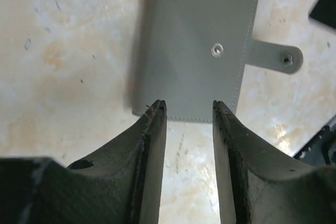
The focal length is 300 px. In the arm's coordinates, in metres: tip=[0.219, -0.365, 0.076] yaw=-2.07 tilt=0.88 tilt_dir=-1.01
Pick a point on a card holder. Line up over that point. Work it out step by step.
Card holder: pixel (199, 50)
Spot straight below the gripper: (148, 90)
Gap right in the picture ≈ 0.034 m
Gap up in the picture ≈ 0.026 m
Picture right, in the arm's axes = (cos(yaw), sin(yaw)) = (cos(-2.07), sin(-2.07)) = (-0.479, -0.878)
Picture up, in the arm's axes = (-sin(yaw), cos(yaw)) = (0.878, -0.479)
Move = gap right × picture right + gap up × picture up = 0.034 × (-0.479, -0.878) + 0.026 × (0.878, -0.479) = (0.007, -0.042) m
Goal = tip + move = (0.219, -0.365) + (0.007, -0.042) = (0.226, -0.407) m
Distance to move = √(0.007² + (-0.042)²) = 0.043 m
Lined up to begin with (within 0.02 m)? 0.043 ≥ 0.02, so no
